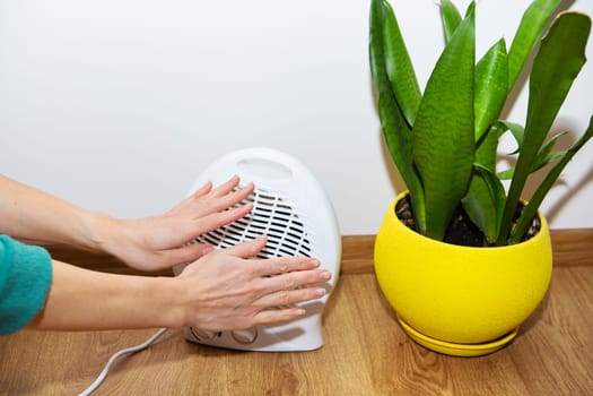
The camera depth at the white fan heater near (x=286, y=237) is 1.29 m.
The camera depth at the yellow ceramic planter near (x=461, y=286) is 1.28 m.
The camera depth at the pointed green leaf near (x=446, y=129) is 1.23 m.
